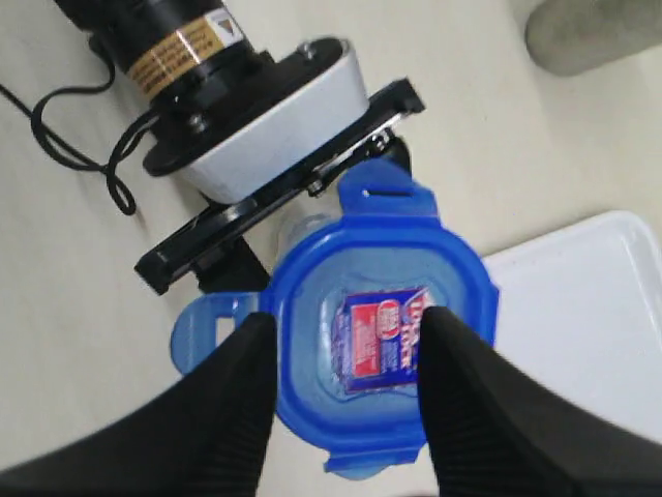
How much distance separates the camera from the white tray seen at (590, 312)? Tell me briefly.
Close to 384mm.

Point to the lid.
(383, 415)

